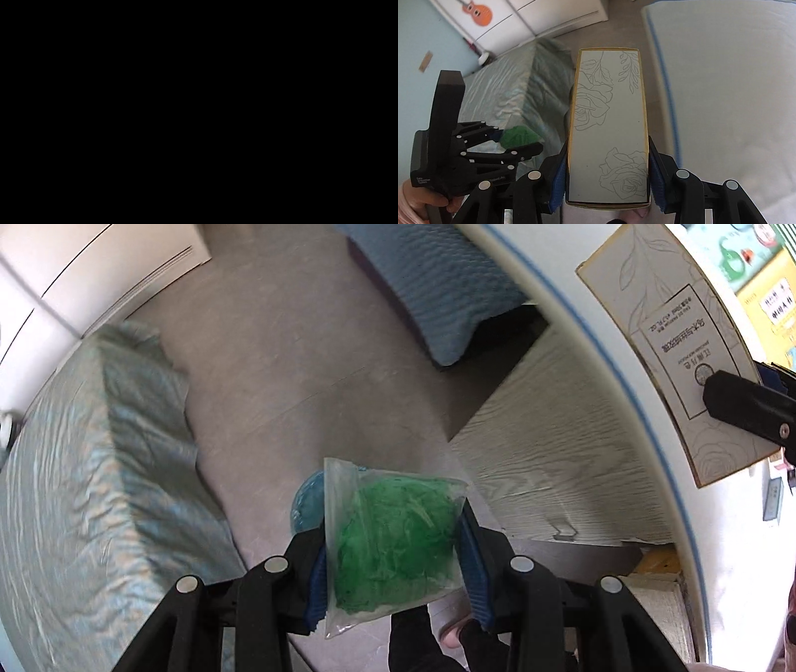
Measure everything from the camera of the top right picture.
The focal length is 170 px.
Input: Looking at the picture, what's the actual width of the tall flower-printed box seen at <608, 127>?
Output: about 0.047 meters
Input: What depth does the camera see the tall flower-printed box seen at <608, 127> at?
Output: about 0.102 meters
